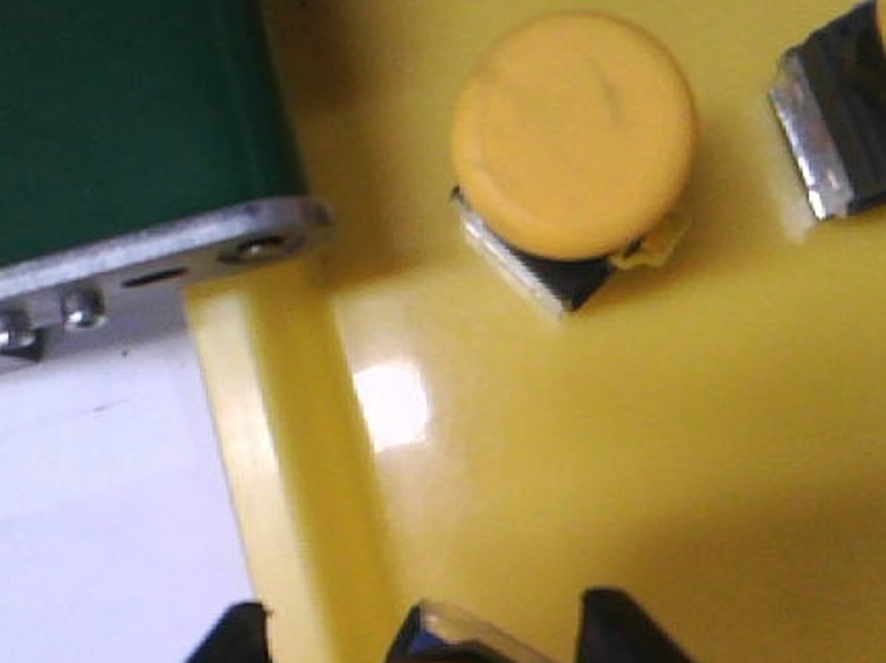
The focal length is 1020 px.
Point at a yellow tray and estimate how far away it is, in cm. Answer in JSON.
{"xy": [803, 433], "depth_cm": 22.7}
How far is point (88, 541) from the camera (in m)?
0.243
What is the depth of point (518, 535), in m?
0.232
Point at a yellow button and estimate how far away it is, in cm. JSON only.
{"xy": [577, 109], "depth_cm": 16.0}
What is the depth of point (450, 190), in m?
0.237
